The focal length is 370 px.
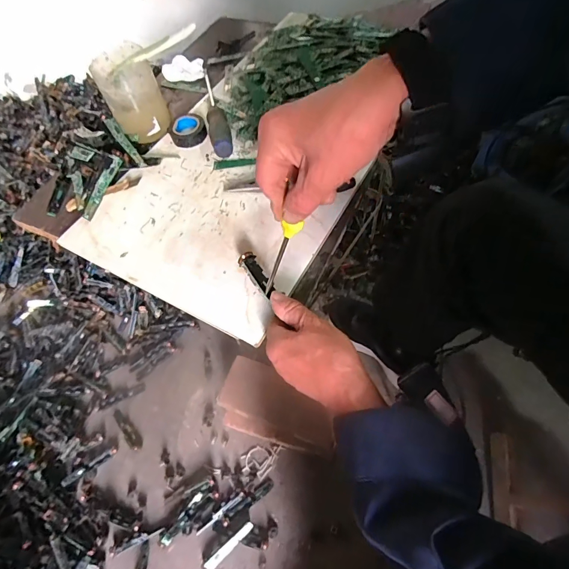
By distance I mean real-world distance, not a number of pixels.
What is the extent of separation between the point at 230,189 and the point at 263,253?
11.1cm

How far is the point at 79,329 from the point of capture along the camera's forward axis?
85.9cm

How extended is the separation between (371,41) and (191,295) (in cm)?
45.5

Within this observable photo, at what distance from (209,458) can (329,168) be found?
0.66 m

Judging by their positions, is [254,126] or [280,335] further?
[254,126]

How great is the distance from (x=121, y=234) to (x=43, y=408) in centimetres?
53.4

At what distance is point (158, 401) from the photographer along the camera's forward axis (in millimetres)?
789

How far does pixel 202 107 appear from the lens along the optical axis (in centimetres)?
56.5

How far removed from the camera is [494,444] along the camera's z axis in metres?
0.67

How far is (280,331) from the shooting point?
344 mm

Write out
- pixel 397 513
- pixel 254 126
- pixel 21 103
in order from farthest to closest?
pixel 21 103
pixel 254 126
pixel 397 513

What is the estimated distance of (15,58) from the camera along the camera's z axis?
3.690ft

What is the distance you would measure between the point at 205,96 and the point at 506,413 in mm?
769

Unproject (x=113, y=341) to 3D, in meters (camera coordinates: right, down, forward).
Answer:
(-0.392, 0.132, 0.858)

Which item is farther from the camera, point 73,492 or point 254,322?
point 73,492

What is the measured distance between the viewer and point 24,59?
44.60 inches

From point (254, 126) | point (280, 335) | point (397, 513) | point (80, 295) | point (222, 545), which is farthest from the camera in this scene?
point (80, 295)

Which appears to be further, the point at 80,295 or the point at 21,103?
the point at 21,103

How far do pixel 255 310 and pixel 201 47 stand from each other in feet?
1.68

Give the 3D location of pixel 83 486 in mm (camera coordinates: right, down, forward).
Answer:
(-380, 382, 706)

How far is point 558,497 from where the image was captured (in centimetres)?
59.7

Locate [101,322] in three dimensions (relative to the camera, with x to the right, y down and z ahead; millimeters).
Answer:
(-427, 88, 875)

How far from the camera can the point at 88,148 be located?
480 mm
